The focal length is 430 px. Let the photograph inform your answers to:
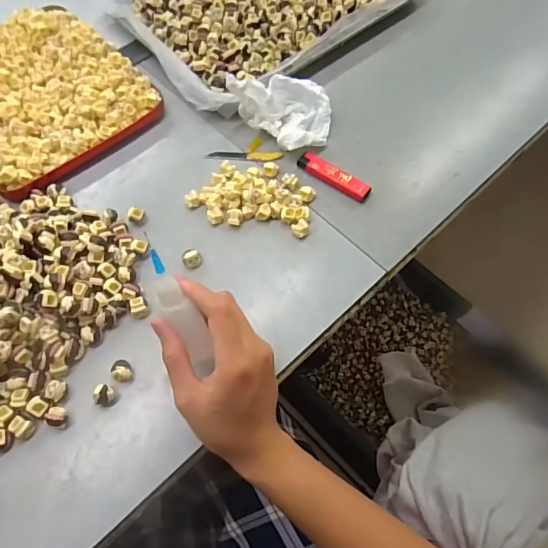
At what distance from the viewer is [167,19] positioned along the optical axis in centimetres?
51.5

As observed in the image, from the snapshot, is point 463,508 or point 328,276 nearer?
point 328,276

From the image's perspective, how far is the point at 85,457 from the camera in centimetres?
32.2

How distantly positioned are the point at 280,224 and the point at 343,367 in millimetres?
628

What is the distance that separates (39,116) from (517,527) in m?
0.849

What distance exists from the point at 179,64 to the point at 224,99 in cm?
7.0

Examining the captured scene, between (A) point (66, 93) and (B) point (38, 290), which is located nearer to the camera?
(B) point (38, 290)

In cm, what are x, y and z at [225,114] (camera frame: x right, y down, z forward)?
(-5.3, -17.6, 47.5)

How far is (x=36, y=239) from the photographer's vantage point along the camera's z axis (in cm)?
36.8

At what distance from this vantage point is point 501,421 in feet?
2.385

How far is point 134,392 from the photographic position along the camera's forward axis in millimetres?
344

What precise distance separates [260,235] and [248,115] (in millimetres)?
143

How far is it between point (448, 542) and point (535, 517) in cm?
13.9

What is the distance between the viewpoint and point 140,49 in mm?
527

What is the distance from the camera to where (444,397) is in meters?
0.910

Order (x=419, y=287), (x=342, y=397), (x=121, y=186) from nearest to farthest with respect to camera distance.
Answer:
(x=121, y=186), (x=342, y=397), (x=419, y=287)

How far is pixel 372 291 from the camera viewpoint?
0.396 m

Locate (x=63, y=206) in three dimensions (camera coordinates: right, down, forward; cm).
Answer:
(-20.4, -6.5, 41.1)

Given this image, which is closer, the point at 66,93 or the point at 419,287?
the point at 66,93

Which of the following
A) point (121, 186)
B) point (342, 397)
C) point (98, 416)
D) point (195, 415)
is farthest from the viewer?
point (342, 397)

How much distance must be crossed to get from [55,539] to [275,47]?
522 mm

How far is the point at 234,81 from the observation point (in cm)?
43.1

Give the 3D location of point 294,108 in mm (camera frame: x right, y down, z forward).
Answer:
(22, -182, 474)
